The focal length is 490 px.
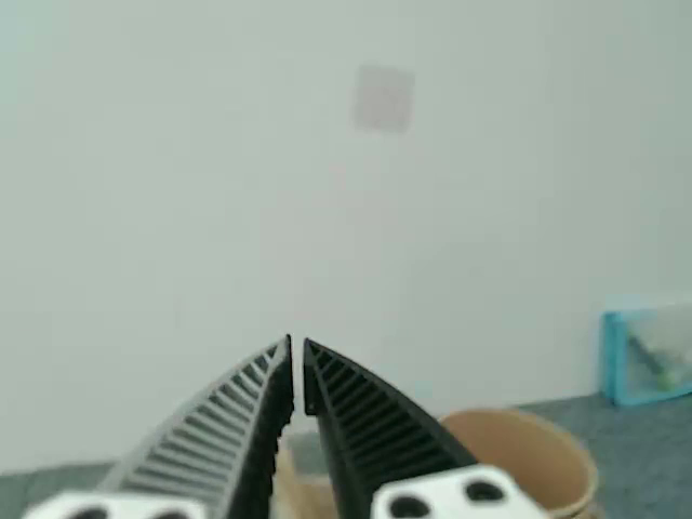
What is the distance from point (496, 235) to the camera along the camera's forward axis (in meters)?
0.532

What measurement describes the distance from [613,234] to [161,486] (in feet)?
2.009

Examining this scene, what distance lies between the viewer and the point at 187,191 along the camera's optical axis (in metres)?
0.427

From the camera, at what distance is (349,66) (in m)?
0.448

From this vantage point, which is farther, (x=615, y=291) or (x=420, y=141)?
(x=615, y=291)

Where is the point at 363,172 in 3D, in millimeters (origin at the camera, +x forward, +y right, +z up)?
(474, 19, 86)

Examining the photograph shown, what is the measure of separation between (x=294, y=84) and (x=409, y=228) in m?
0.178

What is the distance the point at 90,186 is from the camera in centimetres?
40.3

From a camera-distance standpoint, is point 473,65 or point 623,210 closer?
point 473,65

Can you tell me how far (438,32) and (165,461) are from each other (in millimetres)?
473

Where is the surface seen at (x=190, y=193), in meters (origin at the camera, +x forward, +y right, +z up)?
(0.428, -0.135, 0.060)

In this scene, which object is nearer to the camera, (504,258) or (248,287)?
(248,287)

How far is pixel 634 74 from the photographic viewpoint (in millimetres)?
537

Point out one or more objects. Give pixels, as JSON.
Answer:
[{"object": "paper cups", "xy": [526, 450]}]

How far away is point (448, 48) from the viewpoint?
471 millimetres

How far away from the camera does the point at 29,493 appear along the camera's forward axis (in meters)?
0.445

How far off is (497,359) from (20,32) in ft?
1.810

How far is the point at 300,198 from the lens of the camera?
0.460 metres
